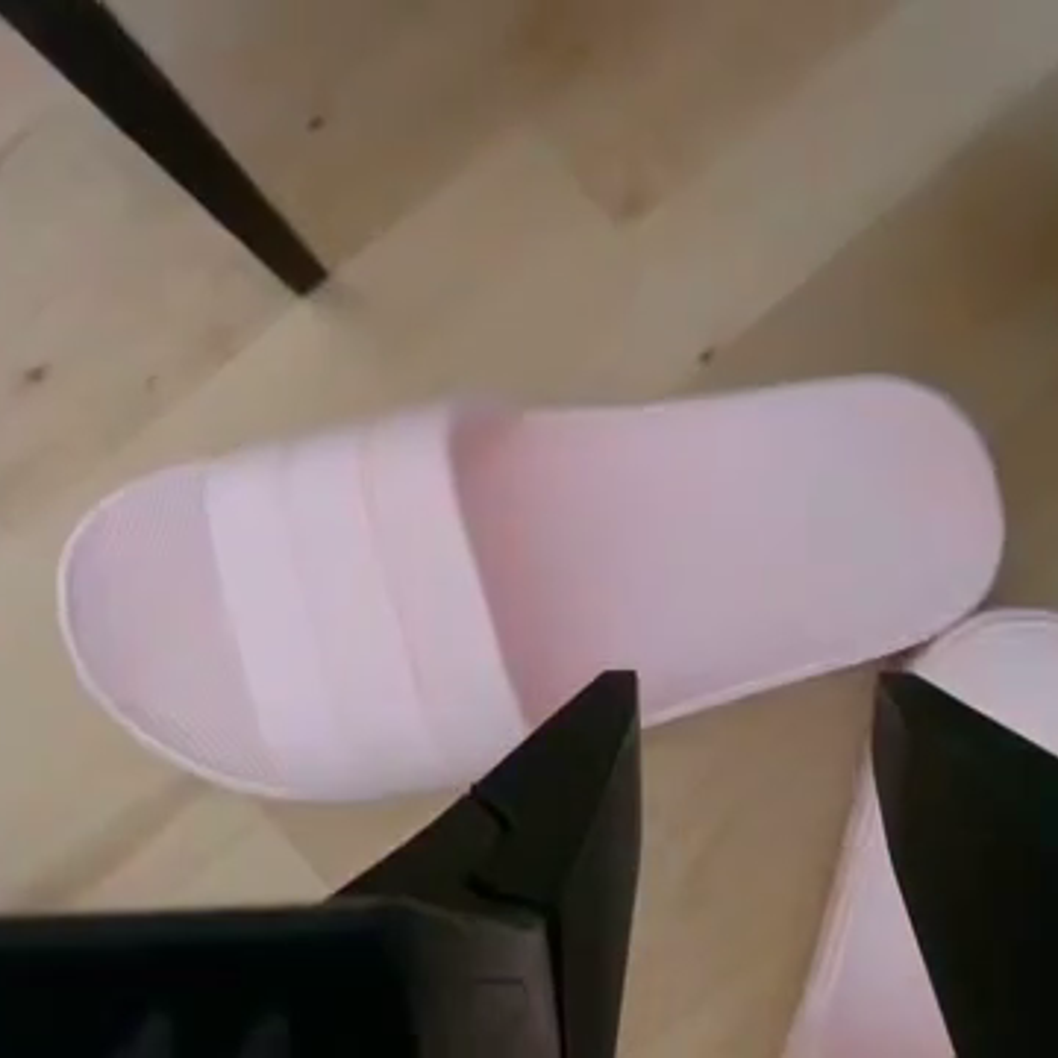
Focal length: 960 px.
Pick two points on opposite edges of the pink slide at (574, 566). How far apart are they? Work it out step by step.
Actual size ≈ 26.0 cm
Edge pixels: (83, 678), (992, 472)
Size in pixels = √((992 − 83)² + (678 − 472)²) = 932 px
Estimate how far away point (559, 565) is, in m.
0.282
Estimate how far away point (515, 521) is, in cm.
28.2
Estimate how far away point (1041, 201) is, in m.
0.294
